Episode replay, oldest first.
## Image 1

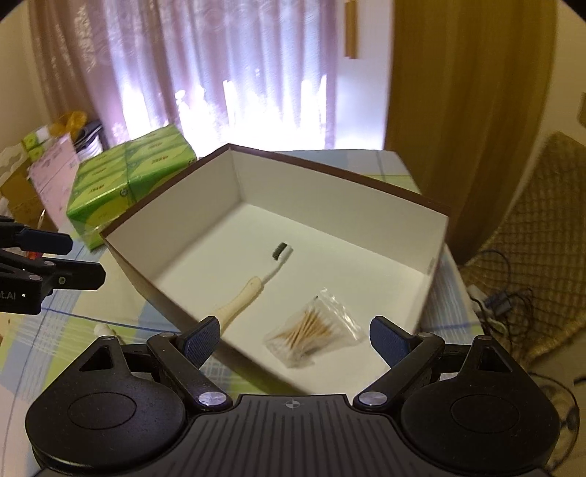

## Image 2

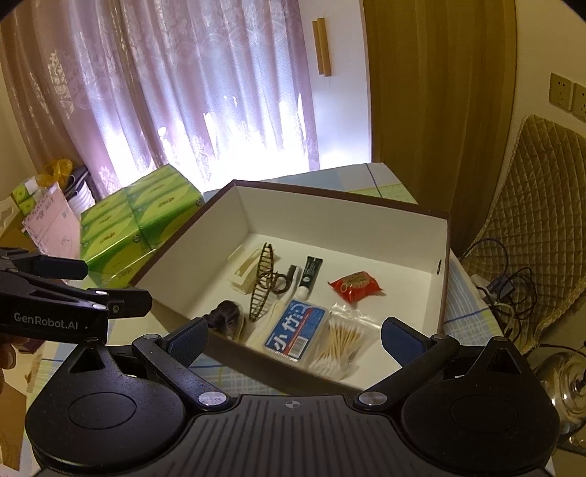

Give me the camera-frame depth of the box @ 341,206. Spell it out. thirty-eight centimetres
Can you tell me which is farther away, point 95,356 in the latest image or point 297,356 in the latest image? point 297,356 in the latest image
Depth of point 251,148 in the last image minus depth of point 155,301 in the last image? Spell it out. one hundred eighteen centimetres
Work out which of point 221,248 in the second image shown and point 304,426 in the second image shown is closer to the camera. point 304,426 in the second image shown
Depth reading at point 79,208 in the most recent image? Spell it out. one hundred sixteen centimetres
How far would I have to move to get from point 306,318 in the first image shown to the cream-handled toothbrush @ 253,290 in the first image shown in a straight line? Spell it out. eight centimetres
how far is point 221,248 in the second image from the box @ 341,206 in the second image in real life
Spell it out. twenty-one centimetres
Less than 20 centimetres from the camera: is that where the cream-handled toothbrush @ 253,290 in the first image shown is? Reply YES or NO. NO
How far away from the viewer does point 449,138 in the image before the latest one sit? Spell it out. fifty-seven centimetres
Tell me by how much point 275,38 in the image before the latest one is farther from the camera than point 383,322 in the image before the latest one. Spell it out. ninety centimetres
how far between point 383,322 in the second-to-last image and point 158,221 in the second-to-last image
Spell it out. thirty-three centimetres
